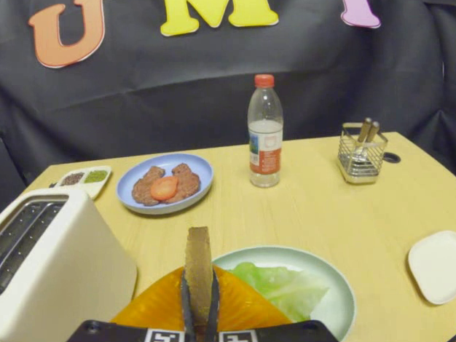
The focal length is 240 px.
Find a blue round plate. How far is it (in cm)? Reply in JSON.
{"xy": [170, 159], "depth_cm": 57.0}
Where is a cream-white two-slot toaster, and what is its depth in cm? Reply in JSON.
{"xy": [44, 276], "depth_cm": 12.1}
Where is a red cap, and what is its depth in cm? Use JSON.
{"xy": [264, 81], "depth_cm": 36.2}
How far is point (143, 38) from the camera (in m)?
0.610
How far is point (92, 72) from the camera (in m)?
0.647
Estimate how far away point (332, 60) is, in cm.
61.0
